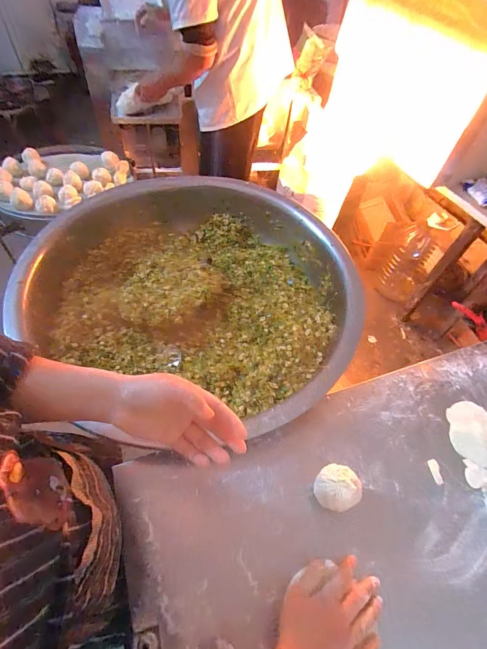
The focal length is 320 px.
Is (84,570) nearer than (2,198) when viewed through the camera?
Yes

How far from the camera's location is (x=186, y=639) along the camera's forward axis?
391 mm

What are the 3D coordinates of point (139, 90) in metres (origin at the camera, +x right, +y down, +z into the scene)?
(-0.463, -1.041, 1.417)

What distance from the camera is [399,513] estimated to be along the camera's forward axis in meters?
0.497

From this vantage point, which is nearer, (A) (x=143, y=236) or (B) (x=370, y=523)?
(B) (x=370, y=523)

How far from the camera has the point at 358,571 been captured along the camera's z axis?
1.463 ft

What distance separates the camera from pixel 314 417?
22.77 inches

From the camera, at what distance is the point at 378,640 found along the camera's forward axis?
0.403 metres

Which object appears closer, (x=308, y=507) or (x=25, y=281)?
(x=308, y=507)

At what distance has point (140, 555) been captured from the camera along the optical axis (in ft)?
1.434

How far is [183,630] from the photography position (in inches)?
15.57

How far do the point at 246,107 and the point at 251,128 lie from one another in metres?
0.137

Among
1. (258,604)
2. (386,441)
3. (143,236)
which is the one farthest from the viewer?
(143,236)

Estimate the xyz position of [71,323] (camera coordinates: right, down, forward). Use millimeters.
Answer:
(-380, -2, 693)

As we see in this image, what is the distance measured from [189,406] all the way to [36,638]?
7.60 inches

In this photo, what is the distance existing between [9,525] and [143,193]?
0.818 meters

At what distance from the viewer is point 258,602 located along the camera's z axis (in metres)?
0.415

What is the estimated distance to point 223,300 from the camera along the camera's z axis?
760 millimetres

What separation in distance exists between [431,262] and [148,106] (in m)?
1.673

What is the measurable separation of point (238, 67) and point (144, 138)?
0.683 m

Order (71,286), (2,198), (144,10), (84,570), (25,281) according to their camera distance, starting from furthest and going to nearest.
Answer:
(144,10) → (2,198) → (71,286) → (25,281) → (84,570)

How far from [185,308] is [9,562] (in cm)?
51.4

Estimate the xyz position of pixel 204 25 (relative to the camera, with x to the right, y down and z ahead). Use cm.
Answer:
(-14.3, -109.6, 117.4)
